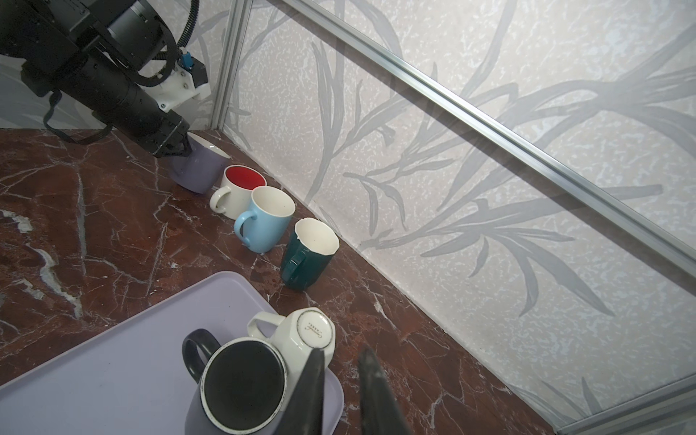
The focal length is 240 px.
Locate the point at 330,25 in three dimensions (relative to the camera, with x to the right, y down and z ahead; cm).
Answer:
(-1.8, -39.9, 54.0)

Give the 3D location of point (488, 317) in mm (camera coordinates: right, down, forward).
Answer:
(352, 217, 578)

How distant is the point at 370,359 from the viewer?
0.084 metres

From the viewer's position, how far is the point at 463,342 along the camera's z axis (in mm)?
619

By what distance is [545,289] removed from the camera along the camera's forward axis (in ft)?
1.682

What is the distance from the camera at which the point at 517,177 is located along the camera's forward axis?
1.596 ft

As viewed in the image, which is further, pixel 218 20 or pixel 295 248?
pixel 218 20

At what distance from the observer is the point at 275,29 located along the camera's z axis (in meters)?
0.637

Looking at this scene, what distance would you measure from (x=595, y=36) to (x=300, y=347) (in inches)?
24.33

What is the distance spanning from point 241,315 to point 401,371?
298 millimetres

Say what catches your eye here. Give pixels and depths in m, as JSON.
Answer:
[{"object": "white mug", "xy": [313, 331], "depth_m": 0.291}, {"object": "dark navy mug", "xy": [241, 384], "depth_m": 0.230}]

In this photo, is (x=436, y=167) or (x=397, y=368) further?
(x=436, y=167)

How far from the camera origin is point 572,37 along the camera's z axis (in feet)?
1.323

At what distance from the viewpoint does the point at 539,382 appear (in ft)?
1.837

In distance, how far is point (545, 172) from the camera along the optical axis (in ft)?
1.422

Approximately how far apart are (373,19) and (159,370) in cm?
68.2

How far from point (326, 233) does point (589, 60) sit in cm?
51.3

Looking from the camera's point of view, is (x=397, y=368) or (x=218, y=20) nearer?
(x=397, y=368)
